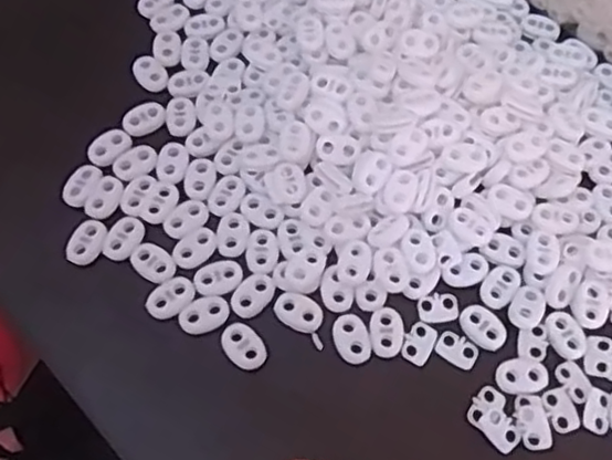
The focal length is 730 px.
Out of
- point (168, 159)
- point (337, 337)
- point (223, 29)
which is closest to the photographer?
point (337, 337)

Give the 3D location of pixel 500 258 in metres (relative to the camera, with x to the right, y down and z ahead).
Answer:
(0.093, 0.013, 0.346)

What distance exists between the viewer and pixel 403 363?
327 millimetres

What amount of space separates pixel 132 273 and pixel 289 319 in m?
0.08

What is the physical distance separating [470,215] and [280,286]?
9.7 centimetres

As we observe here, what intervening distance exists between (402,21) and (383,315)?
0.16 metres

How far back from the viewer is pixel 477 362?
327mm

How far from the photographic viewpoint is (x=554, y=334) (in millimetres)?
331

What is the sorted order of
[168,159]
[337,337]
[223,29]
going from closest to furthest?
[337,337] → [168,159] → [223,29]

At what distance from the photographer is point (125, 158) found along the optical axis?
1.208ft

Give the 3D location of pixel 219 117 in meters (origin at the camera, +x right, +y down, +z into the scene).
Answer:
(-0.043, -0.057, 0.371)

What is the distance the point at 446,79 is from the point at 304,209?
0.10 meters

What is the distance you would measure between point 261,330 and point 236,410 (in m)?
0.04

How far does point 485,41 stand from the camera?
0.39 m

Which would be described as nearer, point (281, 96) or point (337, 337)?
point (337, 337)

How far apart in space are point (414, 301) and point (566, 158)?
0.358ft

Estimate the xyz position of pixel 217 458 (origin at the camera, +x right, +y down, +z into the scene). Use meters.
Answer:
(-0.037, 0.095, 0.310)

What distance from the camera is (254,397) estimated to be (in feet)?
1.05

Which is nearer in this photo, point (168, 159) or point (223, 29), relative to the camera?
point (168, 159)

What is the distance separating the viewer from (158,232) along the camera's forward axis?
0.35 meters

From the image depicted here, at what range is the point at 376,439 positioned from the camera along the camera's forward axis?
1.031 feet

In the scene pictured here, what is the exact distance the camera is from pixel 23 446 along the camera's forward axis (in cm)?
99.3
